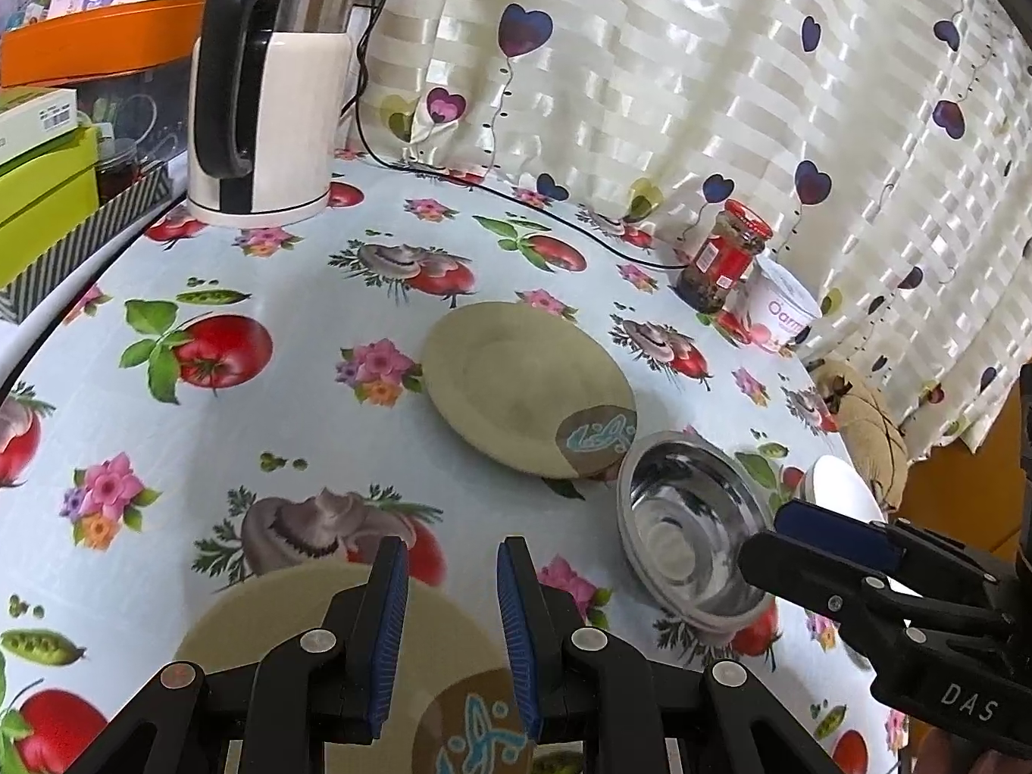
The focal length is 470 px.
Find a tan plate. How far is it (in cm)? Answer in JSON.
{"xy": [517, 378], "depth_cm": 31.1}
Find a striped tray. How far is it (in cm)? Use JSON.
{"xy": [121, 213], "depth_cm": 31.2}
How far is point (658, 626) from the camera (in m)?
0.23
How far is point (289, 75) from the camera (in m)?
0.26
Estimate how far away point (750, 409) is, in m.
0.39
